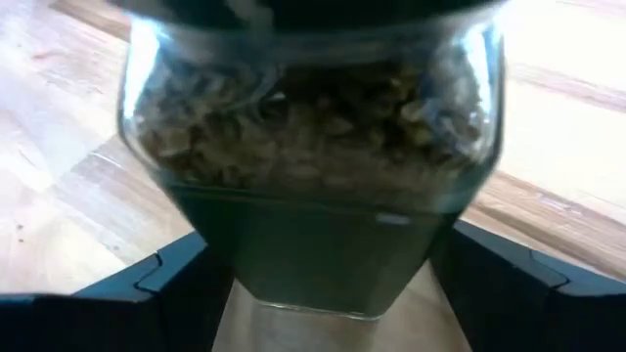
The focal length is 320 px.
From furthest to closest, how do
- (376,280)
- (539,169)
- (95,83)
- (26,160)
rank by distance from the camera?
(95,83) → (26,160) → (539,169) → (376,280)

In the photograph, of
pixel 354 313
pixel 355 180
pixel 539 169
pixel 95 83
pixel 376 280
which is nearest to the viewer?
pixel 355 180

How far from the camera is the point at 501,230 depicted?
10.7 cm

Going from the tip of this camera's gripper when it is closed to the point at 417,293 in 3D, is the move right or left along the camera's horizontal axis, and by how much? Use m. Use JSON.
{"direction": "right", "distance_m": 0.023}

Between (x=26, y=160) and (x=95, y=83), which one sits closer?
(x=26, y=160)

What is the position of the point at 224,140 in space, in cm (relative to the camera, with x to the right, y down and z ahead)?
(-1.3, -0.5, 4.8)

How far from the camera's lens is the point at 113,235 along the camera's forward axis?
0.118 meters

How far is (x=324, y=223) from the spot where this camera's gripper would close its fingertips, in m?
0.058

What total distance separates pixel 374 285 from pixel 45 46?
23.0 cm

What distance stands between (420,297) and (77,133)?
0.530ft

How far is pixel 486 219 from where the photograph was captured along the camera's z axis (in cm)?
11.0

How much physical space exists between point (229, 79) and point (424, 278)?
0.087 meters

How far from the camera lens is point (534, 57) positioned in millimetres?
150

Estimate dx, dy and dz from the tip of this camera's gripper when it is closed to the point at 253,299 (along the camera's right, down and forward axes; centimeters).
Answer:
(-2.9, 2.2, -0.7)

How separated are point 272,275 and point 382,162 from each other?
45mm

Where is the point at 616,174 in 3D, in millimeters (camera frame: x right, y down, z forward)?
(112, 0, 115)

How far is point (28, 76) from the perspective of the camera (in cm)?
17.2

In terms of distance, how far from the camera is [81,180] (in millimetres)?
132

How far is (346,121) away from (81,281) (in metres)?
0.115

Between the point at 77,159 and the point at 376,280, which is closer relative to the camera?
the point at 376,280

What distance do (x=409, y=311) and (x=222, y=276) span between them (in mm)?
57

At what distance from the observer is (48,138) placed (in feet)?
0.480

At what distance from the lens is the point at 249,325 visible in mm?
98

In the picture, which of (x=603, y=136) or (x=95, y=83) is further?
(x=95, y=83)

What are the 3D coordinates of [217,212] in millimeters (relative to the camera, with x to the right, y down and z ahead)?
(-16, 7, 55)

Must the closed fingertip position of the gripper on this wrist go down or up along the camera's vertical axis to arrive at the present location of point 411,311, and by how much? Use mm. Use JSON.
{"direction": "down", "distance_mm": 24}

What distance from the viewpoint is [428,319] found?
0.095m
